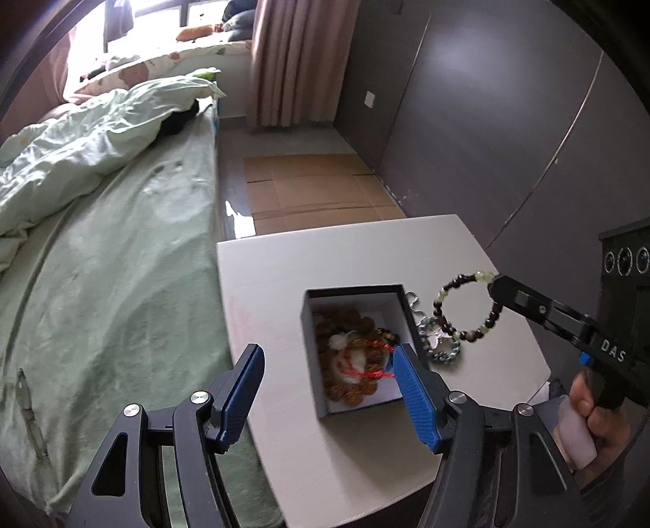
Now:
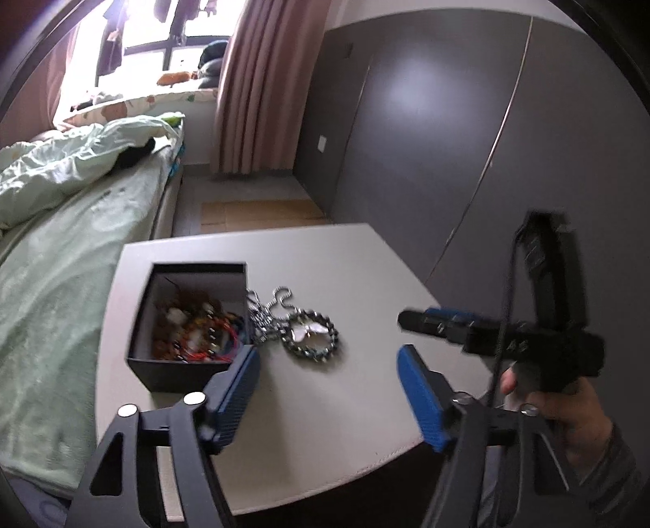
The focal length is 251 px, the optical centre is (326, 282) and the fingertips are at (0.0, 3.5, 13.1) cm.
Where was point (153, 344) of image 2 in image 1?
[323, 379]
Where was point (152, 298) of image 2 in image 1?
[311, 328]
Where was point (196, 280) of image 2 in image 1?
[347, 299]
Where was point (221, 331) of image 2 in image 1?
[381, 351]
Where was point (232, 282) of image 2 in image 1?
[383, 299]
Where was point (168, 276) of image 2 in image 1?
[321, 299]
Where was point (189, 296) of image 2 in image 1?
[339, 315]
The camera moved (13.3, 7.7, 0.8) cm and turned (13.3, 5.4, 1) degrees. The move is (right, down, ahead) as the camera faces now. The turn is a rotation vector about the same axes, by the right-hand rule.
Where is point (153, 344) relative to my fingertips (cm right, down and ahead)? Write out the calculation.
Match in image 1: (323, 379)
Lens distortion: too large to triangulate
Depth by eye ≈ 18.6 cm
Right of the camera ≈ -16.0 cm
Down from the camera ≈ 5.7 cm
Offset = (right, down, depth) - fingertips = (-16.0, 5.7, 18.6) - (0.0, 3.5, 13.1) = (-16.0, 2.2, 5.5) cm
If I closed now, would that point be between the fingertips? no
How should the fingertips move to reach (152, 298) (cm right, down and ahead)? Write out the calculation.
Match in image 1: (311, 328)
Lens distortion: too large to triangulate
Depth by eye ≈ 20.1 cm
Right of the camera ≈ -17.1 cm
Down from the camera ≈ 1.5 cm
Offset = (right, down, depth) - fingertips = (-17.1, 1.5, 20.1) - (0.0, 3.5, 13.1) = (-17.1, -2.0, 7.0) cm
If I closed now, would that point be between the fingertips? no
